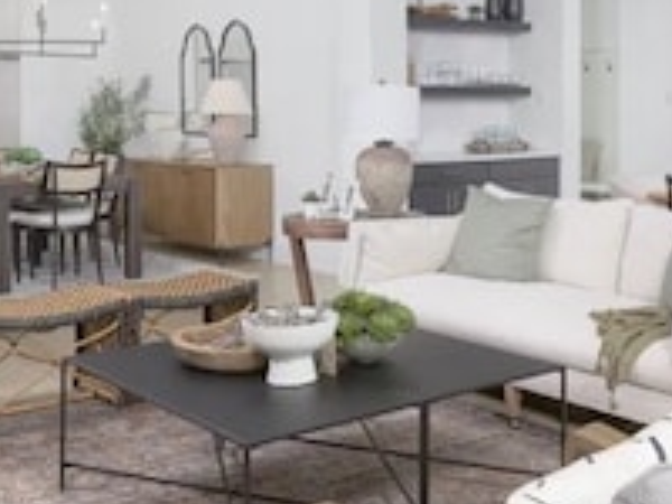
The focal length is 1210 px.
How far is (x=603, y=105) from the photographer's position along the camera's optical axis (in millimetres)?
9723

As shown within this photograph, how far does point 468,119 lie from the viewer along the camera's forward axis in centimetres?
902

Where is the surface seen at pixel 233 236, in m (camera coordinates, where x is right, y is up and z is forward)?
(-0.73, 0.12, 8.88)

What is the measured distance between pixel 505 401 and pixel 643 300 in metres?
0.68

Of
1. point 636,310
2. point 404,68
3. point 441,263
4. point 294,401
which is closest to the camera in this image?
point 294,401

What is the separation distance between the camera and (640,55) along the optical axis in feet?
30.8

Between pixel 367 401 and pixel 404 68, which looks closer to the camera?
pixel 367 401

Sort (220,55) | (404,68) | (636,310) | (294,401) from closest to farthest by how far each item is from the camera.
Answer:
1. (294,401)
2. (636,310)
3. (404,68)
4. (220,55)

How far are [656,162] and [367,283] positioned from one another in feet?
16.1

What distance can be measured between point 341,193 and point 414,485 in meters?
2.72

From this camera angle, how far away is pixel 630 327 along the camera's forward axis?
4.15 metres

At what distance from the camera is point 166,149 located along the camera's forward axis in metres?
10.3

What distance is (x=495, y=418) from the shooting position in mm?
4731

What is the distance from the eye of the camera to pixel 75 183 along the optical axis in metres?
8.04

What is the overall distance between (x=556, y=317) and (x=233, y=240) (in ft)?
15.4

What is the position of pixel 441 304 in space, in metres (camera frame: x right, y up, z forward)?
(0.42, -0.20, 4.80)

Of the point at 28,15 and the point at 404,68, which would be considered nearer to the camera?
the point at 404,68

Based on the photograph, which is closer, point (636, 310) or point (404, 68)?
point (636, 310)

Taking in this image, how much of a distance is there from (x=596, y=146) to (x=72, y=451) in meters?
6.40

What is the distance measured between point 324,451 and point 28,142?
6.78 m

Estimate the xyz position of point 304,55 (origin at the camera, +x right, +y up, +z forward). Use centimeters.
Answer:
(-22, 140, 854)

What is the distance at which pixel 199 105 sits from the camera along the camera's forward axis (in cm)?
977

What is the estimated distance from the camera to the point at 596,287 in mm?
4883
